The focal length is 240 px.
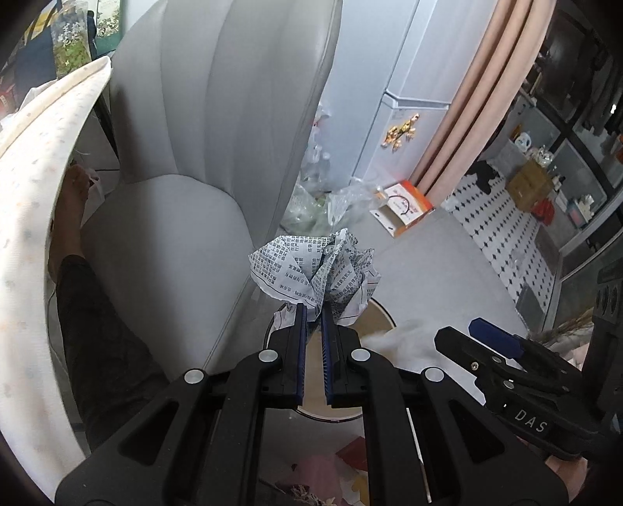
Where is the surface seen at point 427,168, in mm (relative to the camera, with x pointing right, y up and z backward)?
(604, 421, -1092)

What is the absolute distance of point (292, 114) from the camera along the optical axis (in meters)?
0.25

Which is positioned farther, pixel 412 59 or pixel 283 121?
pixel 412 59

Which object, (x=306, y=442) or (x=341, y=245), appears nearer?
(x=341, y=245)

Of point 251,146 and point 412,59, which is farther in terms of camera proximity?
point 412,59

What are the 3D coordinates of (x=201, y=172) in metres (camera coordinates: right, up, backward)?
(-0.243, 0.170, -0.471)

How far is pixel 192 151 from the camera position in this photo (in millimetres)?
435

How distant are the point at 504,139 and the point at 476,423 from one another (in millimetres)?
2740

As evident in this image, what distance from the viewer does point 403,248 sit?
1052 mm

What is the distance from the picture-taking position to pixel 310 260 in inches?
4.87

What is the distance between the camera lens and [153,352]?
28.6 cm

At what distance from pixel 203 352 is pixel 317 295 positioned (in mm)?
292

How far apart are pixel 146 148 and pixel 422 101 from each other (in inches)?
34.12

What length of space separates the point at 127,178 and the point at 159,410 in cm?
60.2

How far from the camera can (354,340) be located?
0.09m

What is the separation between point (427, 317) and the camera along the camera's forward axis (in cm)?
89.6

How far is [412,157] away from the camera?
1.00 meters

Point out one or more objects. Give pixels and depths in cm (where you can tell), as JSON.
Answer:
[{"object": "tissue", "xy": [393, 338]}, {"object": "crumpled printed paper ball", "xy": [311, 272], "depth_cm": 12.2}, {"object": "cloth-covered table", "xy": [35, 217]}]
